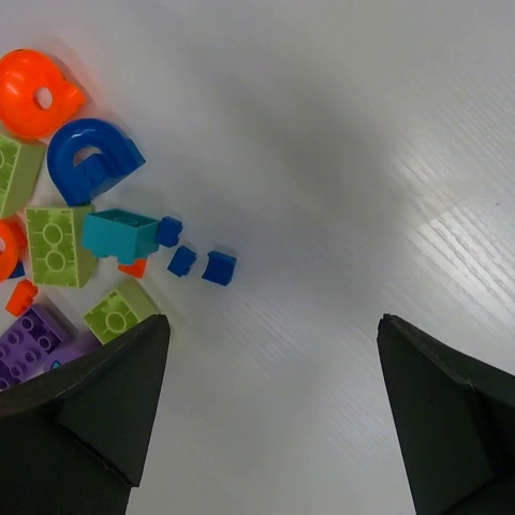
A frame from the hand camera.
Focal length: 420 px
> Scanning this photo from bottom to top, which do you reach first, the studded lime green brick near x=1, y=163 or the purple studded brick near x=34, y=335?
the purple studded brick
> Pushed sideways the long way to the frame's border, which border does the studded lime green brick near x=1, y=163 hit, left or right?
right
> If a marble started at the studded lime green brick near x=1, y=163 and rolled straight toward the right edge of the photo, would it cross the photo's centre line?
yes
